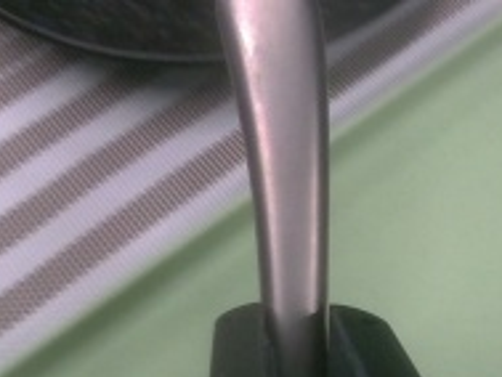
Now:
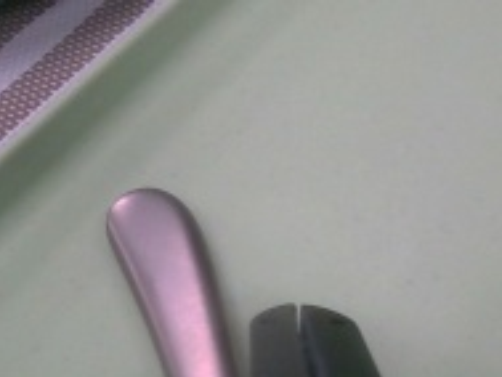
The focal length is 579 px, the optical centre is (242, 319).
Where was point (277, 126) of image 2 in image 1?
[435, 211]
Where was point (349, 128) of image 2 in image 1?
[486, 224]
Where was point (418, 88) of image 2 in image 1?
out of view
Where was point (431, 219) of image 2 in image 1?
out of view
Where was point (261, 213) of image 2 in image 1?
[414, 275]
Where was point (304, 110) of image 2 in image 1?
[456, 203]
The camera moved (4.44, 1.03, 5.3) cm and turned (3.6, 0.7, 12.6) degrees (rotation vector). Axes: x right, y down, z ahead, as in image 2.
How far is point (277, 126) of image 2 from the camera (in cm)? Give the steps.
Match in image 1: (435, 211)
Lens distortion: small
With the camera's turn undone = (435, 211) rotated by (-3.6, -0.7, -12.6) degrees = (401, 210)
Parallax in x = 401 - 277 = 124 px
Pixels from centre = 401 - 242 = 159 px
Depth = (focal length × move right - pixels from centre × move ahead) / parallax = (579 × 4.44 - 159 × 5.3) / 124 = (2570.76 - 842.7) / 124 = 1728.06 / 124 = 13.9 cm
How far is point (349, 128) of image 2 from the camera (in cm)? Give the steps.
Match in image 1: (486, 224)
Lens distortion: small
With the camera's turn undone = (486, 224) rotated by (-3.6, -0.7, -12.6) degrees = (453, 212)
Parallax in x = 453 - 349 = 104 px
Pixels from centre = 453 - 242 = 211 px
Depth = (focal length × move right - pixels from centre × move ahead) / parallax = (579 × 4.44 - 211 × 5.3) / 104 = (2570.76 - 1118.3) / 104 = 1452.46 / 104 = 14.0 cm
